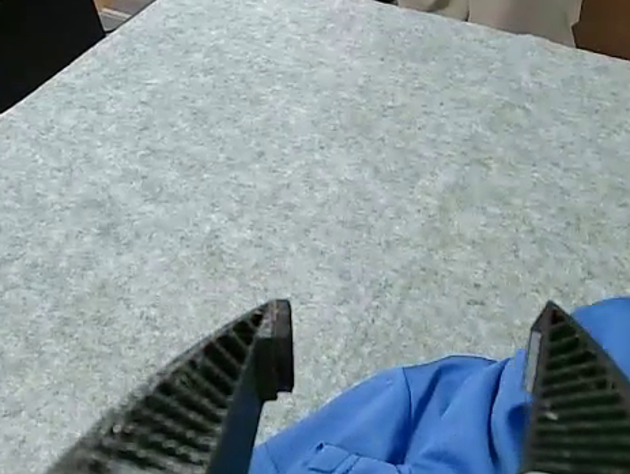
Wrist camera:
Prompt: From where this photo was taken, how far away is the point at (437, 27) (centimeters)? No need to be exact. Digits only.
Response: 58

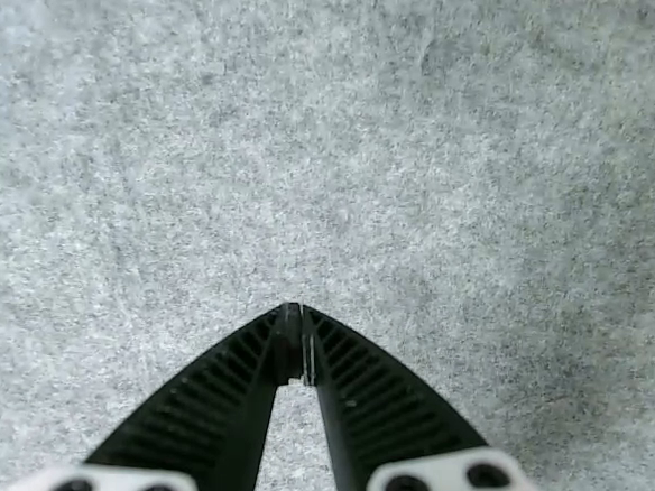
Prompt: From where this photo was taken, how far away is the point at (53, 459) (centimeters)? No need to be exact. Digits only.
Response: 26

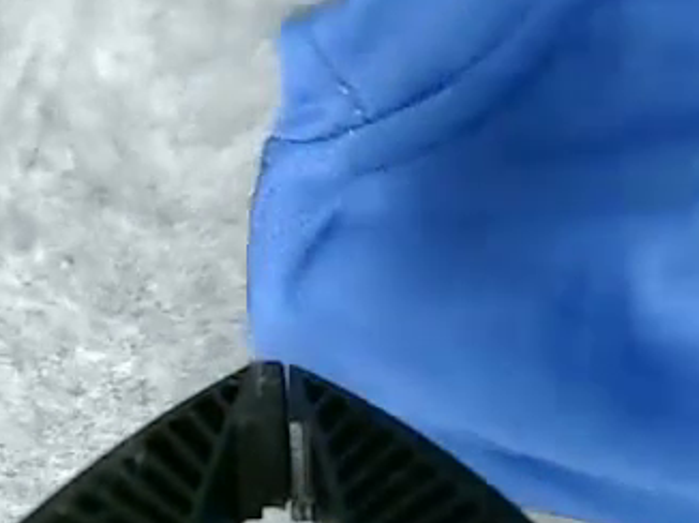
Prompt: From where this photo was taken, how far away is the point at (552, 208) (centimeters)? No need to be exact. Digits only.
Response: 15

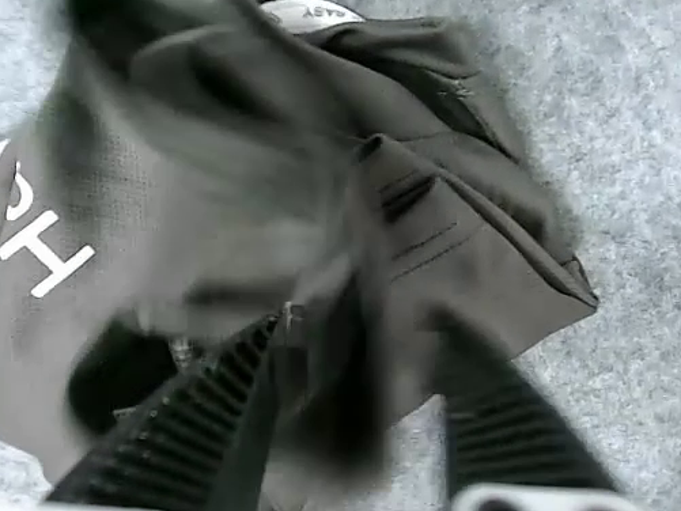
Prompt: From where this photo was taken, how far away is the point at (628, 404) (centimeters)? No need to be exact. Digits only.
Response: 22

